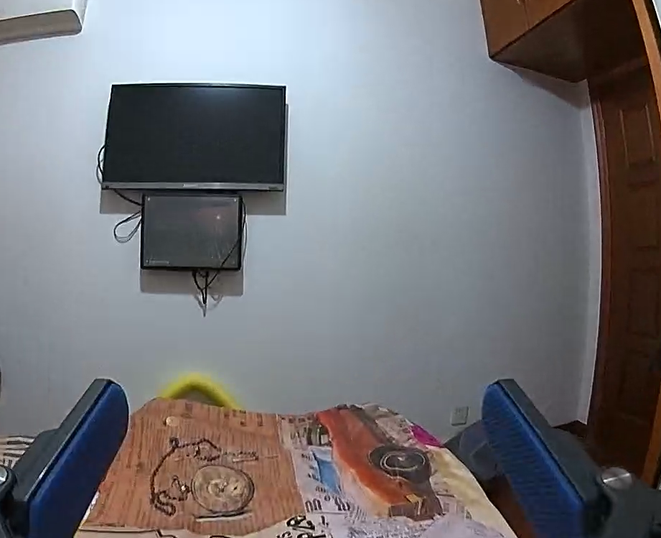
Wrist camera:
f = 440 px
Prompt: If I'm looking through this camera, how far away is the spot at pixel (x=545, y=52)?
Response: 1.819 meters

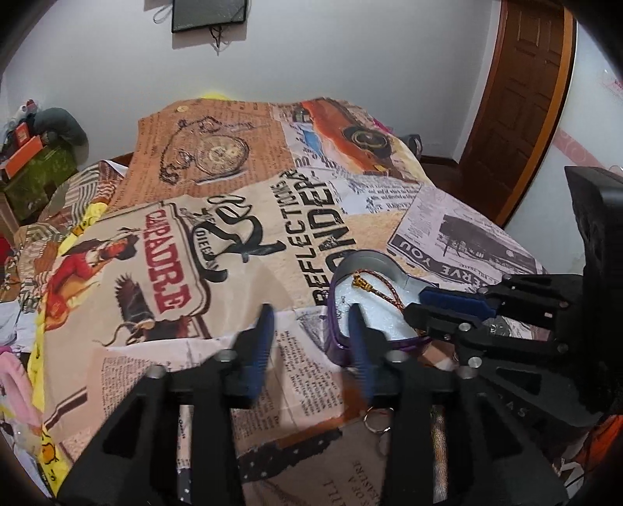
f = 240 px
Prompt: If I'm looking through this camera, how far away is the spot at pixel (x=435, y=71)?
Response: 1.214 meters

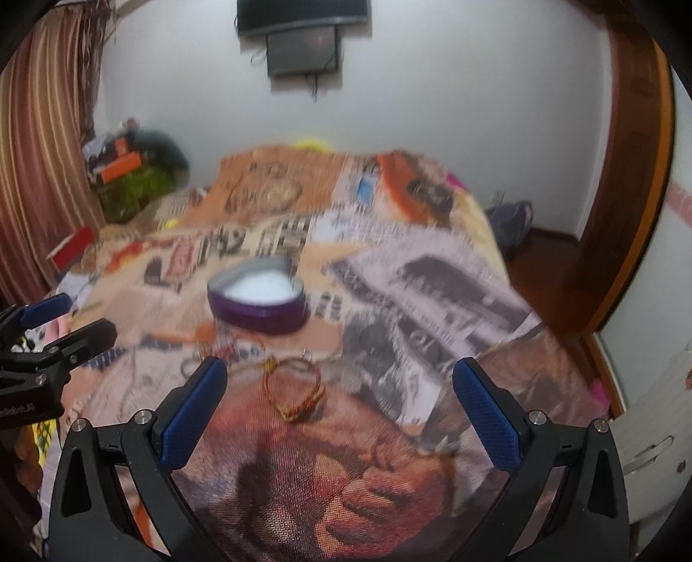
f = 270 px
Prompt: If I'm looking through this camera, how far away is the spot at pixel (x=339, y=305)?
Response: 0.276 meters

